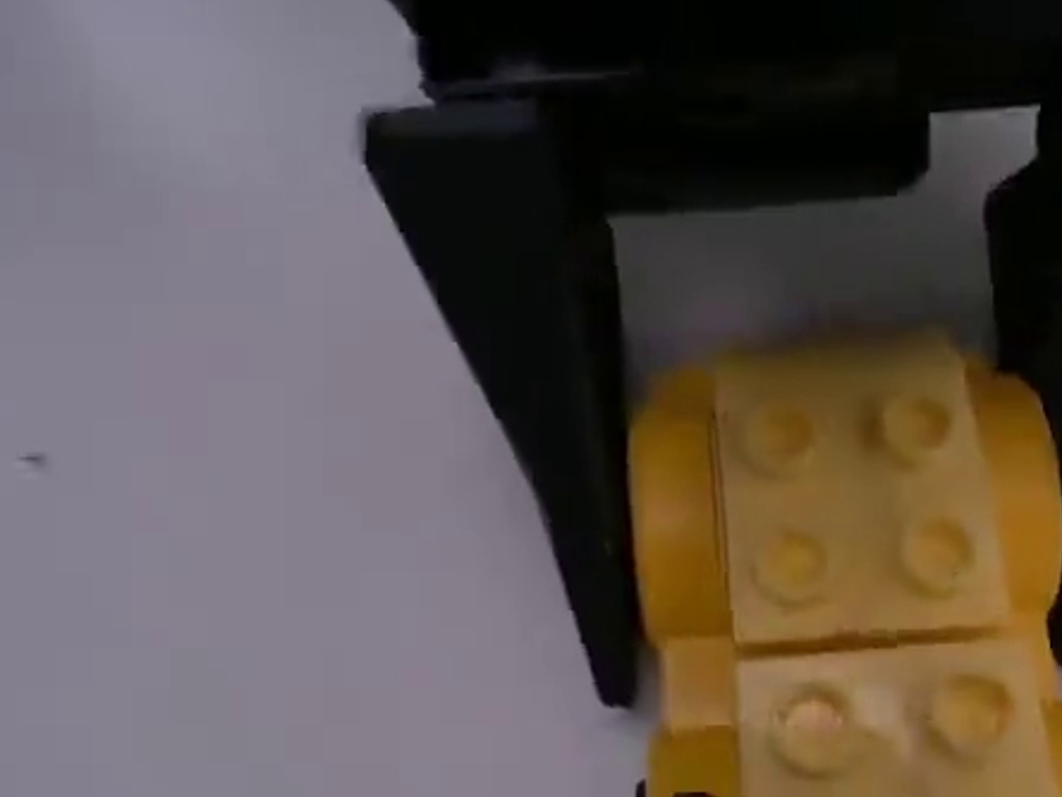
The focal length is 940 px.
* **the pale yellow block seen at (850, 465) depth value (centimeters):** 11
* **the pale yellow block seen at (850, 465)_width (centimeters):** 3
